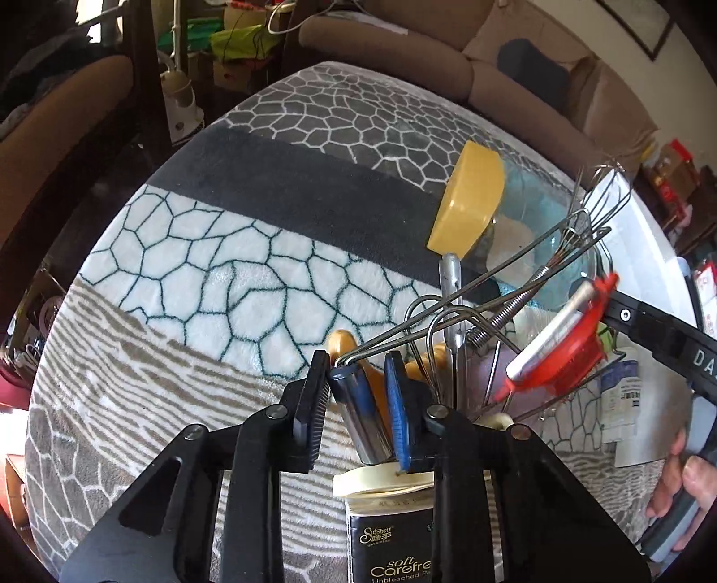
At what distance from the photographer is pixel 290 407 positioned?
79mm

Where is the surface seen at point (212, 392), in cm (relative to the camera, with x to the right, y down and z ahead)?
(-7.5, 5.3, 12.3)

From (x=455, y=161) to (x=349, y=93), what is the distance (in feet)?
0.547

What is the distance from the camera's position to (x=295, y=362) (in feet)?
0.467

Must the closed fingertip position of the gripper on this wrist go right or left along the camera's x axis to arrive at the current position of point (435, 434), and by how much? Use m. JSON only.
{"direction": "right", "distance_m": 0.023}

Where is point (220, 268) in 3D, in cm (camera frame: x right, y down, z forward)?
(-8.3, -1.3, 15.4)

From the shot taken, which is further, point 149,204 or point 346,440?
point 149,204

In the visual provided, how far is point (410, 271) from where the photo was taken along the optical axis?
189 millimetres

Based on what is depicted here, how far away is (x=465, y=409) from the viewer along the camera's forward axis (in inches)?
5.11

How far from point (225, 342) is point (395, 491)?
11.4 centimetres

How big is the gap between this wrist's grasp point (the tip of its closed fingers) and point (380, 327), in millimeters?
39

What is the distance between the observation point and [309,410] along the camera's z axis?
0.077 meters

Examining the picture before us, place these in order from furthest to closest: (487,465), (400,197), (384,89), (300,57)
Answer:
(300,57)
(384,89)
(400,197)
(487,465)

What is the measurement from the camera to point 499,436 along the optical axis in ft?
0.218

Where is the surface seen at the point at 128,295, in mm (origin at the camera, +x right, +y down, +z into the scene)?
(-141, 4, 129)

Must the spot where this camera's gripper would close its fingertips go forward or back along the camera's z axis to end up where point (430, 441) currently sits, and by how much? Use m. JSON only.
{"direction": "back", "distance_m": 0.064}

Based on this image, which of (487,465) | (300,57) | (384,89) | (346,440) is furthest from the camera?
(300,57)

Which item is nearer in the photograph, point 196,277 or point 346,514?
point 346,514

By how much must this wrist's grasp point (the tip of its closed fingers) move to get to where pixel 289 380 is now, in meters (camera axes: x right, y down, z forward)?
(-0.035, 0.013, 0.007)

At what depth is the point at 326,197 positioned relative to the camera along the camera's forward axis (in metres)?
0.200

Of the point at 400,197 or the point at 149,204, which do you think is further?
the point at 400,197

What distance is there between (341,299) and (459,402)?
0.090 m

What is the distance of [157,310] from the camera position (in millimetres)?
132

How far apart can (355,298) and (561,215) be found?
9.95 inches

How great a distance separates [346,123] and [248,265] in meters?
0.195

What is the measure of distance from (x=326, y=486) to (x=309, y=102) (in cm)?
35.1

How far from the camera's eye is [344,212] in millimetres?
197
